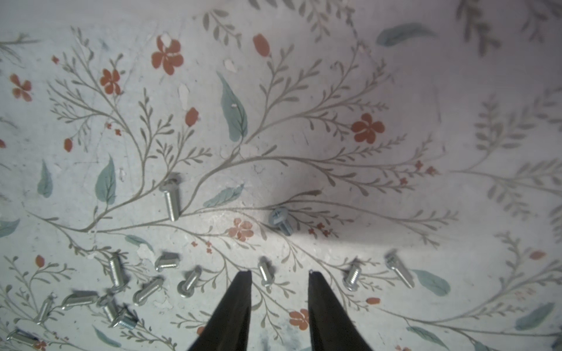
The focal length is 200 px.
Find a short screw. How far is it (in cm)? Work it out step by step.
Location: (186, 287)
Opposite edges: (180, 294), (200, 274)
Size in the image = √((200 - 180)² + (294 - 274)²) = 28 px
Real size ≈ 1.8 cm
Depth = focal length · real size / size in the image = 200 · 1.8 / 28 = 12.9 cm
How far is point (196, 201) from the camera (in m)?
0.120
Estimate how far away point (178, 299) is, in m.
0.145
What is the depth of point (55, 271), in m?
0.152
